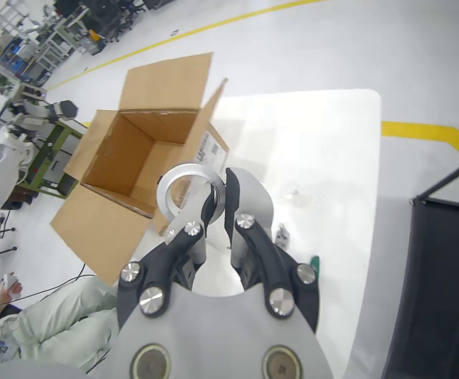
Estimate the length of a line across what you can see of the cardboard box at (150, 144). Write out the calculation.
Actual span ≈ 44.7 cm
Opposite edges: (67, 244), (206, 78)
Apparent span = √((206 − 67)² + (244 − 78)²) = 217 px
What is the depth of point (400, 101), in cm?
88.5
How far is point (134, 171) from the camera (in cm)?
56.2
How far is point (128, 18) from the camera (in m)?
3.063
